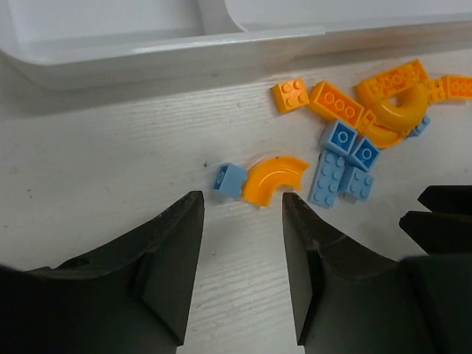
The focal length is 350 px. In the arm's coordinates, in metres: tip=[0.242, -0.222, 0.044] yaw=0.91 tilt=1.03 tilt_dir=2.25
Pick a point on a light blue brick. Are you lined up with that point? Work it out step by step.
Light blue brick: pixel (229, 178)
Where the gripper would land, going straight down: (223, 199)
Gap right in the image ≈ -0.001 m
Gap up in the image ≈ 0.011 m
Image right, in the arm's axes = (cos(yaw), sin(yaw)) = (cos(0.91), sin(0.91)) = (0.614, 0.790)
Image up, in the arm's axes = (-sin(yaw), cos(yaw)) = (-0.790, 0.614)
Move = gap right × image right + gap up × image up = -0.001 × (0.614, 0.790) + 0.011 × (-0.790, 0.614) = (-0.009, 0.006) m
Goal = tip + move = (0.242, -0.222) + (-0.009, 0.006) = (0.233, -0.216) m
Length of the move = √((-0.009)² + 0.006²) = 0.011 m
Lined up (within 0.02 m)? 0.011 < 0.02, so yes
